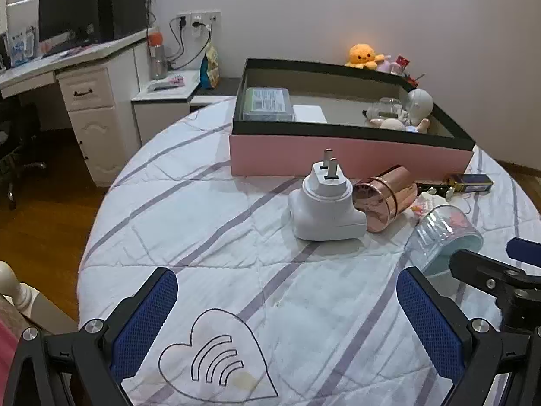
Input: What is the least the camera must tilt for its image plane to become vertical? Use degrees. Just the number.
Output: 44
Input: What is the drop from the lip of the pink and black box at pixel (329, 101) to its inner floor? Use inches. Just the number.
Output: 2.0
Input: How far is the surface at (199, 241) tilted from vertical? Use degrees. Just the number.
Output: 90
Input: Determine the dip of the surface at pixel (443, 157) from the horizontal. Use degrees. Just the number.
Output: 88
